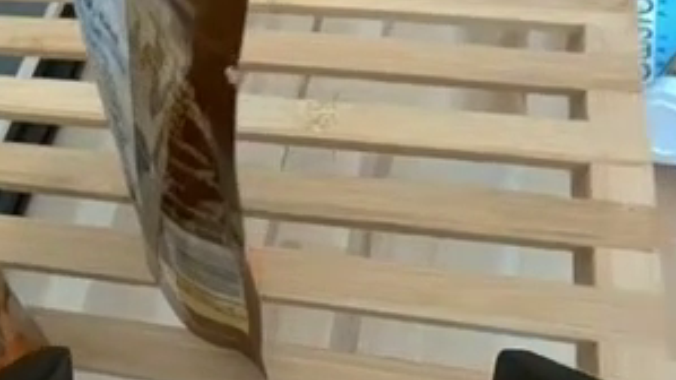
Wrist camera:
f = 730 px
- What's the 3D distance point 48,23 to point 118,7? Answer in a sentence.
- The straight-line distance between point 48,23 and point 118,7 is 16.1 centimetres.
- How far away from the viewer does point 48,23 sit? Answer in a sentence.
- In camera coordinates, point 48,23 has a depth of 24.9 centimetres.
- Between point 118,7 and point 423,75, how much farther out is the latter? Answer in a sentence.
- Depth-wise, point 423,75 exceeds point 118,7 by 13.1 centimetres.
